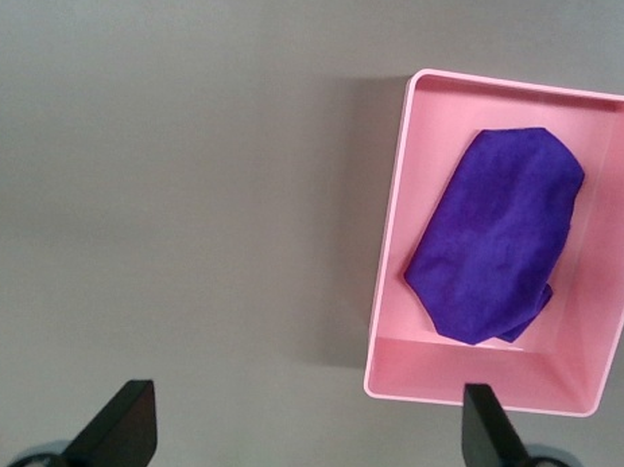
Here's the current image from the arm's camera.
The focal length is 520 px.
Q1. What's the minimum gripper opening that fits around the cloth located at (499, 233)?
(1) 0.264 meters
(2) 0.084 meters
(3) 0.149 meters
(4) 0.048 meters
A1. 3

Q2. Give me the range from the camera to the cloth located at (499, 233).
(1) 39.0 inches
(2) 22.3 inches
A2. 2

